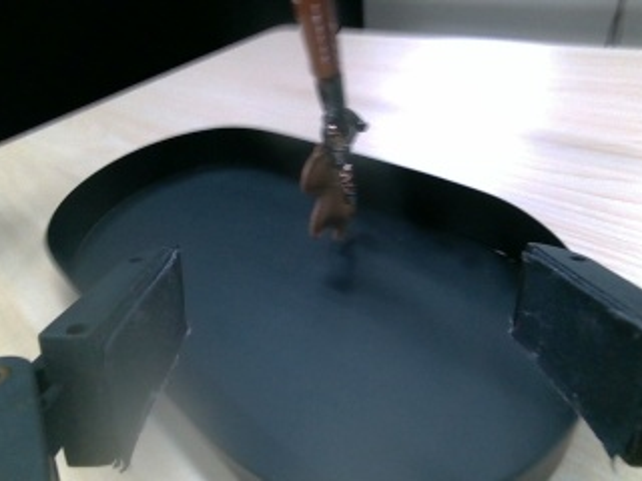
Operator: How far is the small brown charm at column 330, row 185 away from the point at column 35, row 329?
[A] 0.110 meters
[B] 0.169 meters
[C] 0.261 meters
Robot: [B] 0.169 meters
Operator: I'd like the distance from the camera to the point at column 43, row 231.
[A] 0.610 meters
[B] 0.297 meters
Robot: [B] 0.297 meters
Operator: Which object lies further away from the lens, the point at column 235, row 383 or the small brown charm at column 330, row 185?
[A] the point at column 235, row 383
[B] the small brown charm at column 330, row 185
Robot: [B] the small brown charm at column 330, row 185
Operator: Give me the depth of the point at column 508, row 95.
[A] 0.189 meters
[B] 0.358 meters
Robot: [B] 0.358 meters
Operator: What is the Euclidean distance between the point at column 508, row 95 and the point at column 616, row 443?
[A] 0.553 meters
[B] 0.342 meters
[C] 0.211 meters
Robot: [B] 0.342 meters
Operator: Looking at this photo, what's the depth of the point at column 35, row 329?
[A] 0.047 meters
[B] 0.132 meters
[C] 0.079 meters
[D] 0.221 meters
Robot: [D] 0.221 meters
